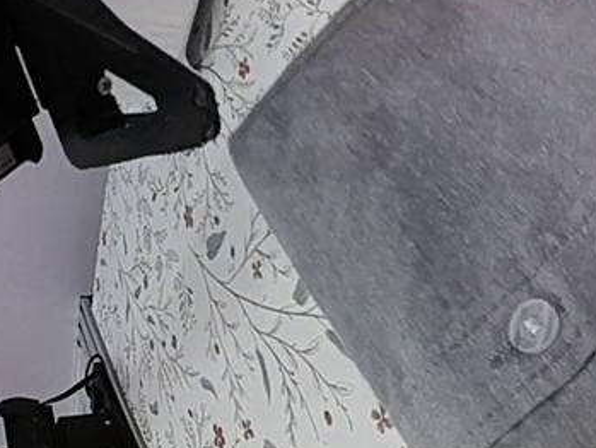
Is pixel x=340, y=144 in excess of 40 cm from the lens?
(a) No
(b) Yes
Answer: (a)
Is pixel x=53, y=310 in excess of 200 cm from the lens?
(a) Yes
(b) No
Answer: (b)
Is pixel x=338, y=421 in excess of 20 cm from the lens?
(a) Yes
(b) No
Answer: (a)
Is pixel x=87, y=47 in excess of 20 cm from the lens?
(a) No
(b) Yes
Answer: (a)
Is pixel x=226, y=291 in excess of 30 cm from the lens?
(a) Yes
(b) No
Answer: (a)
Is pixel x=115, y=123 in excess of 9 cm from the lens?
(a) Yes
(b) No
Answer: (a)
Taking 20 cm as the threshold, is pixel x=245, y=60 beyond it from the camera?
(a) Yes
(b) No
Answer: (a)
